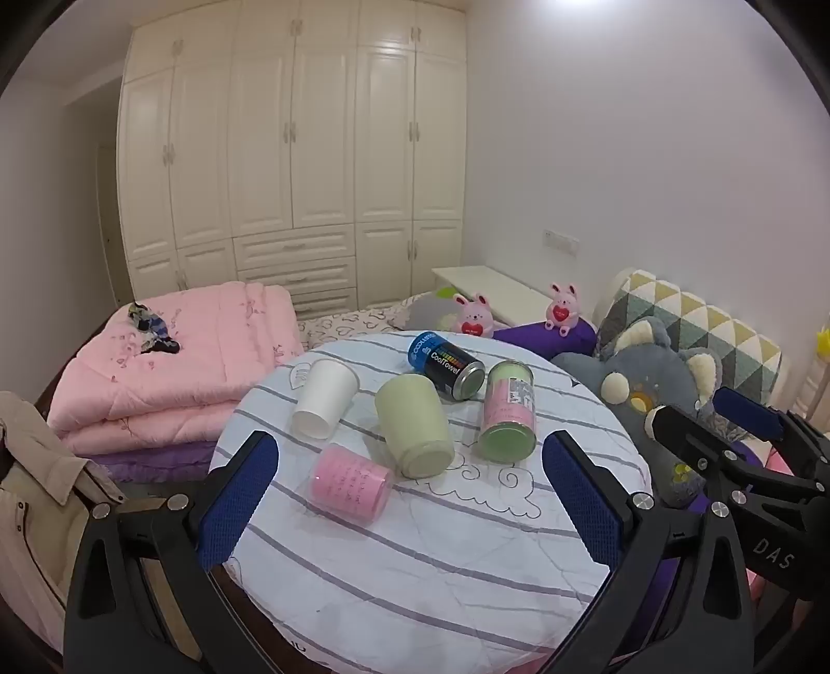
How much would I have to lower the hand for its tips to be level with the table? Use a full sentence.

The fingertips are 19.2 cm off the table.

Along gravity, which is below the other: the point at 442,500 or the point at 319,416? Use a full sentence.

Of the point at 442,500 and the point at 319,416, the point at 442,500 is lower.

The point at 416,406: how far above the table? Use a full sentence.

Measured up from the table, the point at 416,406 is at 6.1 cm.

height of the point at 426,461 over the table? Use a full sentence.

Relative to the table, the height of the point at 426,461 is 2.9 cm.

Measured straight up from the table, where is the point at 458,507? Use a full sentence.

Relative to the table, the height of the point at 458,507 is 0.0 cm.

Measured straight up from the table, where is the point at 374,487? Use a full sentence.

The point at 374,487 is 4.7 cm above the table.

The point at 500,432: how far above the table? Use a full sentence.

The point at 500,432 is 4.6 cm above the table.

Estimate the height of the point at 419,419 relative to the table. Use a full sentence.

Relative to the table, the height of the point at 419,419 is 5.6 cm.

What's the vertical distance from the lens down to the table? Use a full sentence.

The camera is 28.4 cm above the table.

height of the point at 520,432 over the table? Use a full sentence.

The point at 520,432 is 5.0 cm above the table.

